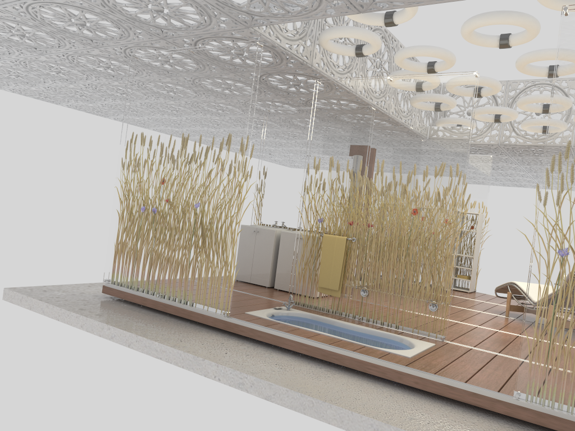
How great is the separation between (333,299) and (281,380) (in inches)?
76.6

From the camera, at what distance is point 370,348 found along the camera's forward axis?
4.17m

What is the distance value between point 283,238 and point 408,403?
11.4ft

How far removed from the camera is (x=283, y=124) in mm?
7463

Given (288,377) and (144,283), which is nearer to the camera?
(288,377)

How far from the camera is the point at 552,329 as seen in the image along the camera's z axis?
10.4 feet

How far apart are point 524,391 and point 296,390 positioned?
1.49 m

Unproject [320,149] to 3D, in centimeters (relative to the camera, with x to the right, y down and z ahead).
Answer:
(37, -75, 564)

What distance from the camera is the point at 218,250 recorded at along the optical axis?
15.5 ft

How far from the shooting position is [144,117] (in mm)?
5430

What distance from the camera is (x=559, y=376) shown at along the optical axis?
124 inches

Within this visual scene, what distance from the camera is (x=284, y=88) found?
23.1ft

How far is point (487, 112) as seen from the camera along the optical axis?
7.86m

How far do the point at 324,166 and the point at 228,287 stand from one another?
5.99 feet

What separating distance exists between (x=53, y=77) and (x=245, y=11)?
16.7 ft

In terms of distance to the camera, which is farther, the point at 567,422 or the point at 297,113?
the point at 297,113

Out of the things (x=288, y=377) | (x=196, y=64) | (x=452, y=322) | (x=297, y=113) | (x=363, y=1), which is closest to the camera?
(x=288, y=377)

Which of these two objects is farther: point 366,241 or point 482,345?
point 366,241

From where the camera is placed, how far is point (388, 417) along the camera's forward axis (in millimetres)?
3140

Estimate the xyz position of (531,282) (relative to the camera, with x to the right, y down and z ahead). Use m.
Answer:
(1.60, 0.44, 3.26)

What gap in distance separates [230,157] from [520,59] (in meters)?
3.42

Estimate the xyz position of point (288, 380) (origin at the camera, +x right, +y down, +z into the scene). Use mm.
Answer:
(6, 1194, 3596)

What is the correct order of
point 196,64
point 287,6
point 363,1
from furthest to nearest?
point 196,64 > point 287,6 > point 363,1
